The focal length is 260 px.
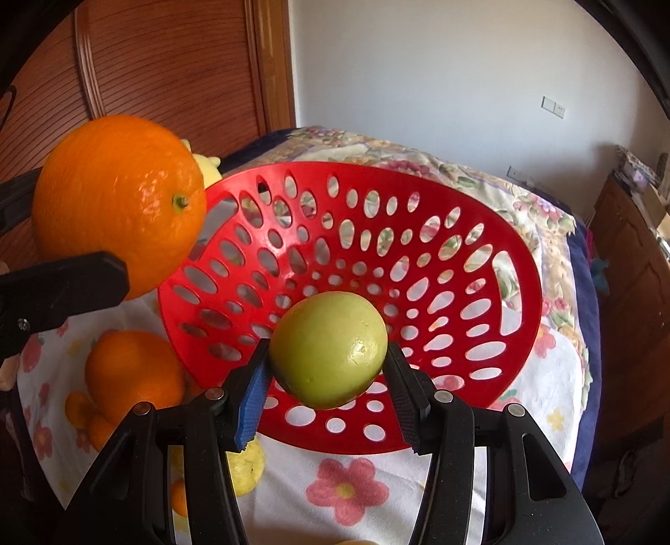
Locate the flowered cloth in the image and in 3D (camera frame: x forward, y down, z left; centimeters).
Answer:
(347, 491), at (13.4, 14.9, -1.4)

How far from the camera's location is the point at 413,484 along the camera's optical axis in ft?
0.437

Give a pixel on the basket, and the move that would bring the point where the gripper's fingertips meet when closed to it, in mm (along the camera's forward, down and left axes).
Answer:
[418,218], offset (89, -90, -81)

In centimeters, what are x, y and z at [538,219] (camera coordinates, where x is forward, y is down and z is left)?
(73.5, -22.6, -81.7)

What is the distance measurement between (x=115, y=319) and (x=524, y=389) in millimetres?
432

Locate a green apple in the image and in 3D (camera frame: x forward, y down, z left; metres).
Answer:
(329, 350), at (0.085, 0.025, 0.000)

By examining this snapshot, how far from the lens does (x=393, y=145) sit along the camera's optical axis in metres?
1.055

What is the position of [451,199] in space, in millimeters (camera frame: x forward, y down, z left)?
(197, -68, -107)

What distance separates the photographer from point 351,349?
86mm

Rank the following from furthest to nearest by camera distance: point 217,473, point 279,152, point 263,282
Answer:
point 279,152
point 263,282
point 217,473

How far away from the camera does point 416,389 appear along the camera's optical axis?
0.256 ft

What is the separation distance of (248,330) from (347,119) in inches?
80.67

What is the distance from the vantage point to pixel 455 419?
0.199 ft

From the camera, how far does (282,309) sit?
22.6 centimetres

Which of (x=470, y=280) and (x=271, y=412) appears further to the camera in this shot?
(x=470, y=280)

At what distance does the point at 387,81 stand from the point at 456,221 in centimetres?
179.4

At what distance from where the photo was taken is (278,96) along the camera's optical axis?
164.6cm

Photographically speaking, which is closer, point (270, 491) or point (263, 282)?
point (270, 491)

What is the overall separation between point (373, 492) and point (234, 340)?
14.6 cm

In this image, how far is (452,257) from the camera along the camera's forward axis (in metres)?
0.199
